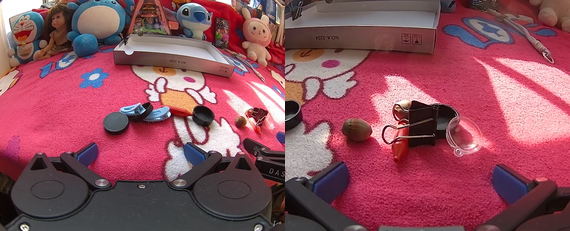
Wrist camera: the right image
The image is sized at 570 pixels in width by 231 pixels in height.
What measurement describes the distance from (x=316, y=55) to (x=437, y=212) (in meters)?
0.257

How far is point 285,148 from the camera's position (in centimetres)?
15.2

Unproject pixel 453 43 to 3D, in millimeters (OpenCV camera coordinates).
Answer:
(40, -107, 326)

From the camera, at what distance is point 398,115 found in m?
0.180

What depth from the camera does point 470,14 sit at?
1.544 feet

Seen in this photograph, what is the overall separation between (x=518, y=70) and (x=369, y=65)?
0.605ft

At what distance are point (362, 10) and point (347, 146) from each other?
0.399 meters

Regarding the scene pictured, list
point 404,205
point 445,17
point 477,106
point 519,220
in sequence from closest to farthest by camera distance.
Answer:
point 519,220 → point 404,205 → point 477,106 → point 445,17

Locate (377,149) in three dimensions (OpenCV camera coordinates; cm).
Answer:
(-3.7, 2.5, 16.4)

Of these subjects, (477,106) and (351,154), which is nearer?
(351,154)

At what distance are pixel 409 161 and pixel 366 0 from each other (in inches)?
16.78

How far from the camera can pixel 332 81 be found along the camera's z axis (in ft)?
0.750

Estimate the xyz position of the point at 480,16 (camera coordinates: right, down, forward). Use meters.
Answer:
(0.118, -0.220, 0.463)

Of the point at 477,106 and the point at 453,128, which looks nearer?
the point at 453,128

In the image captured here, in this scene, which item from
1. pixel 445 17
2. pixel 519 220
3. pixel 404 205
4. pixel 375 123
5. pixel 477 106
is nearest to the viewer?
pixel 519 220

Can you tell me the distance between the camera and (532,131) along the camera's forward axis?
185 mm

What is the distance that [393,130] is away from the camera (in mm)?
183

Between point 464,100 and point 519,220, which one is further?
point 464,100

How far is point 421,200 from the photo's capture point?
133mm

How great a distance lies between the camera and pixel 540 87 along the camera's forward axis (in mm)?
241

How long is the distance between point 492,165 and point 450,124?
43mm

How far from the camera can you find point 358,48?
29.3cm

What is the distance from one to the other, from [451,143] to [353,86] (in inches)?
4.78
